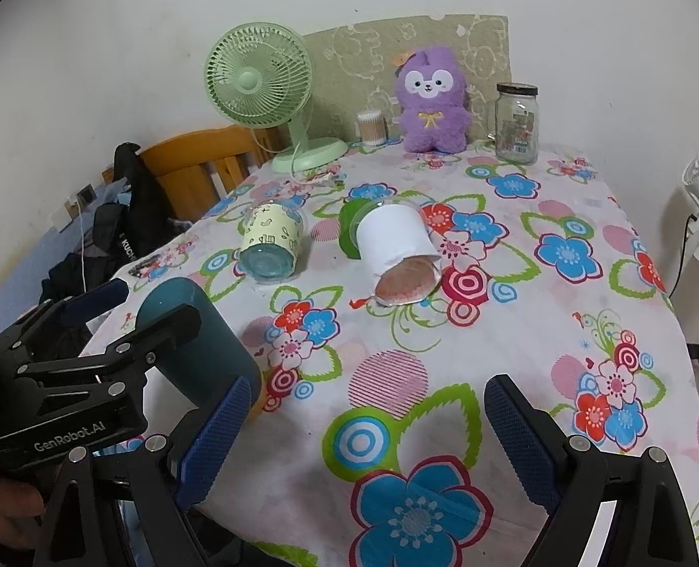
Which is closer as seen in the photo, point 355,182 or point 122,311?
point 122,311

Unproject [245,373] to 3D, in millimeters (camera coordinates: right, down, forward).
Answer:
(-74, 63, 205)

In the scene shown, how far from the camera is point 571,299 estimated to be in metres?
0.232

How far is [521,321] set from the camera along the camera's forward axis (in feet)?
0.754

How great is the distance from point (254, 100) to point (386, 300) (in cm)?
44.5

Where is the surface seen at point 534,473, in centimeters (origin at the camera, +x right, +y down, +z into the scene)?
(5.2, 5.4, 6.5)

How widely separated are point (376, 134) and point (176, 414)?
2.049 feet

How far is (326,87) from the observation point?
61.4cm

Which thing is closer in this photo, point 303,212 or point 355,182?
point 303,212

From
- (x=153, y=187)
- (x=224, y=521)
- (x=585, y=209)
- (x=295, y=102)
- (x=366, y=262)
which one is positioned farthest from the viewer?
(x=153, y=187)

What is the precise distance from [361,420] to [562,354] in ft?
0.534

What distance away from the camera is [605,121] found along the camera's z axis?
0.419 metres

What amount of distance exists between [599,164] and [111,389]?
81.0 cm

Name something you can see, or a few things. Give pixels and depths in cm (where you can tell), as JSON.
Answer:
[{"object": "teal cup", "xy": [201, 345]}, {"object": "tablecloth", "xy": [470, 350], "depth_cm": 22.4}]

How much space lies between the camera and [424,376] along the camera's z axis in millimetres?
217

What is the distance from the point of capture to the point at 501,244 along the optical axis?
0.306 meters

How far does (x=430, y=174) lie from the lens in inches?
18.41

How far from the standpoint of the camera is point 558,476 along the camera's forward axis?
0.055 meters
